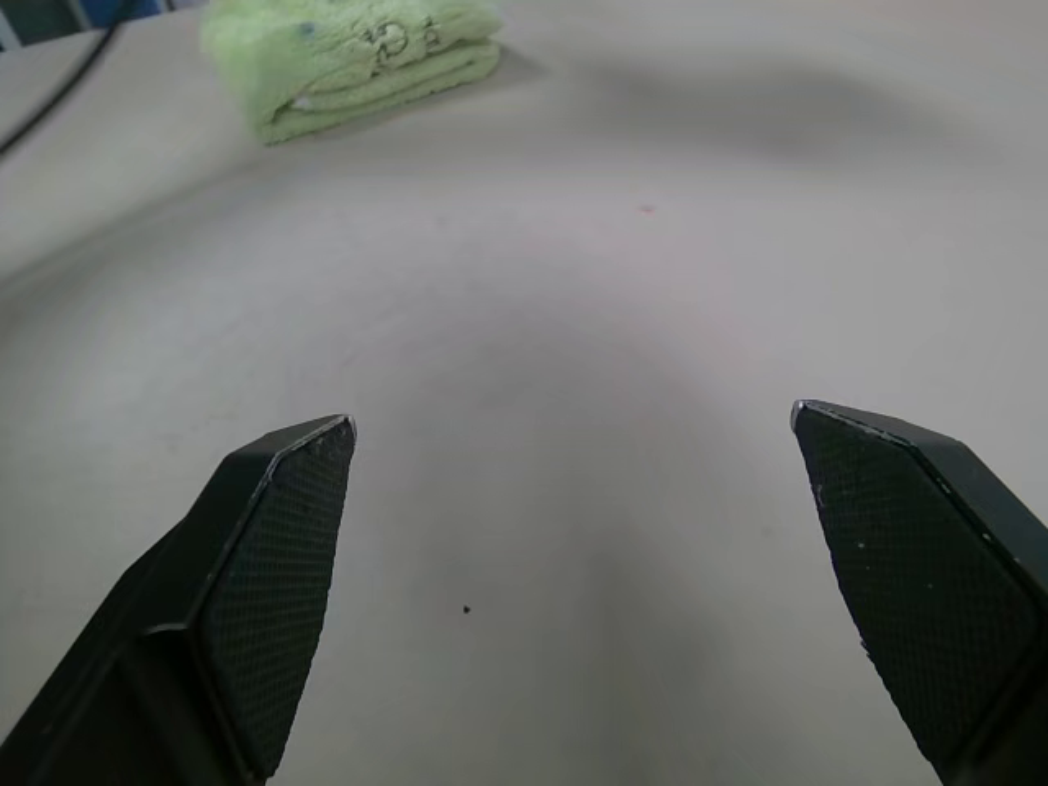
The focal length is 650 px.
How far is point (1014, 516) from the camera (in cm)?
6.5
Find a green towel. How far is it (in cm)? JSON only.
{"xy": [307, 66], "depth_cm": 35.3}
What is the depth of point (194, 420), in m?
0.215
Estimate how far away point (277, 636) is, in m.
0.070
